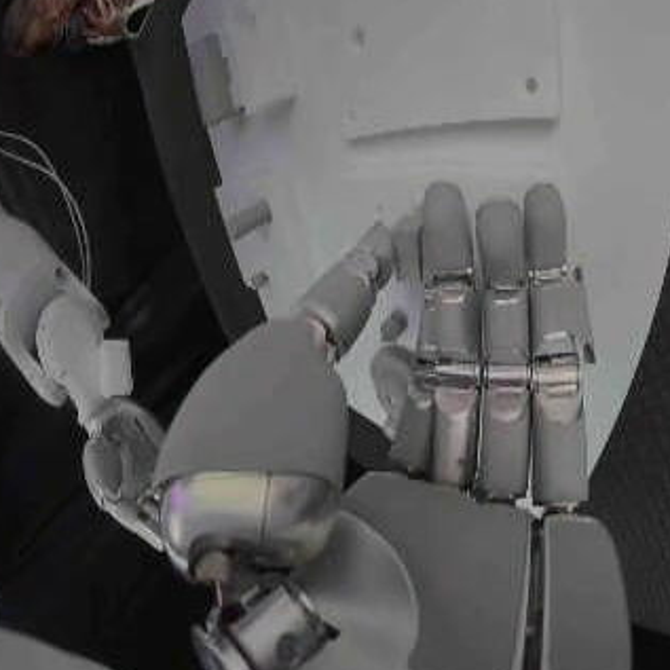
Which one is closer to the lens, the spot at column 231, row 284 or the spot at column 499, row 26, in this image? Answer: Out of the spot at column 231, row 284 and the spot at column 499, row 26, closest to the camera is the spot at column 499, row 26.
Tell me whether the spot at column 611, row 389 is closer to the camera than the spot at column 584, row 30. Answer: no
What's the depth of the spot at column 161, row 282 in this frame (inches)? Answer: From the lens, the spot at column 161, row 282 is about 44.4 inches away.
